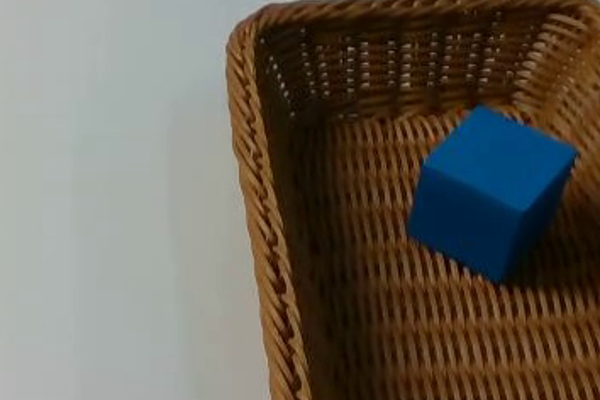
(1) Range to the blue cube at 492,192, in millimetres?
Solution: About 458 millimetres from the camera.
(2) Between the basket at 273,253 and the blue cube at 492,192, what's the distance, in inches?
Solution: About 4.0 inches, straight-line.
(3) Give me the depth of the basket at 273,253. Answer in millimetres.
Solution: Depth: 439 millimetres.
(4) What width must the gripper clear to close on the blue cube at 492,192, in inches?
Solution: My estimate is 2.6 inches.
